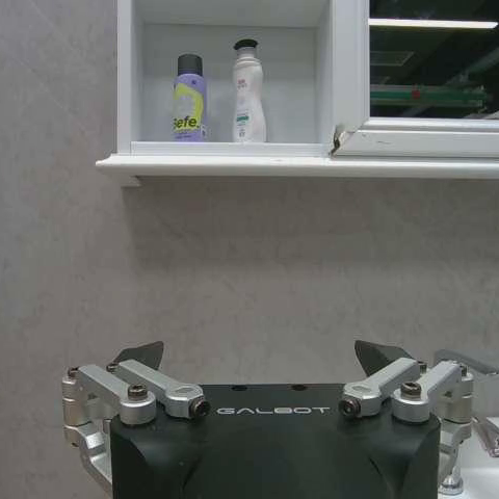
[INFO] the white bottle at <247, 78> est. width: 4 centimetres.
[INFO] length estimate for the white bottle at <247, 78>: 14 centimetres.
